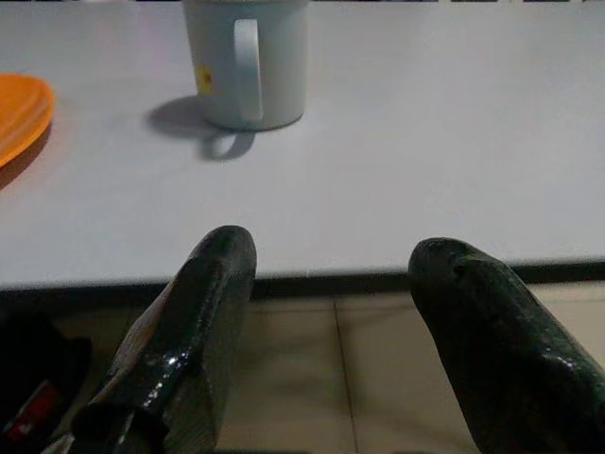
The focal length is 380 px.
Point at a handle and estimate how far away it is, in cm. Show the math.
Position in the image: (244, 27)
Edge pixels: (244, 19), (250, 121)
Span in pixels = √((250 - 244)² + (121 - 19)²) = 102 px
Real span ≈ 5.8 cm
Distance from the camera = focal length · real span / span in pixels = 380 · 5.8 / 102 = 21.6 cm
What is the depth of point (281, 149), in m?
0.241
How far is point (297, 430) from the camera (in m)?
0.792
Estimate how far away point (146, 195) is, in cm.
20.3
